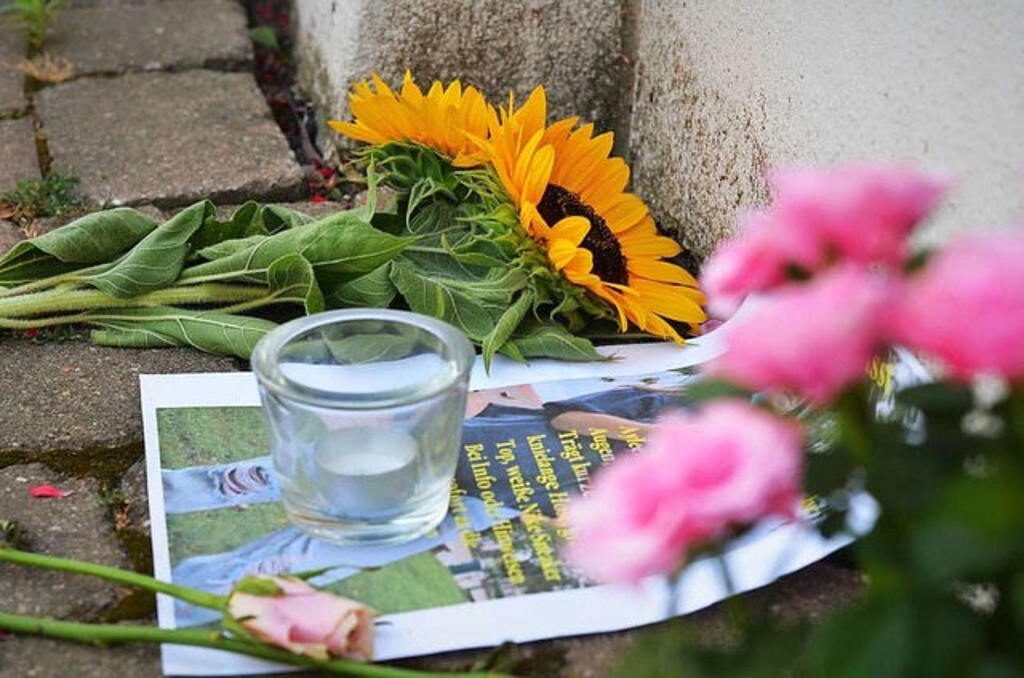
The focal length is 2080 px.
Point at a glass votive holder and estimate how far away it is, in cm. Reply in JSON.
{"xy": [364, 421], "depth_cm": 68.8}
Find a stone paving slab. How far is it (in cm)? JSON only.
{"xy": [168, 138], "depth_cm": 105.7}
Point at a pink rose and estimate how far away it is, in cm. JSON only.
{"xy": [820, 229], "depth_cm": 51.7}
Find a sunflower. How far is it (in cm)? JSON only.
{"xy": [591, 218], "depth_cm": 86.0}
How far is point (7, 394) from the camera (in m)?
0.805
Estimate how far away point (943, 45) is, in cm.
71.5
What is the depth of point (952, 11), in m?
0.707
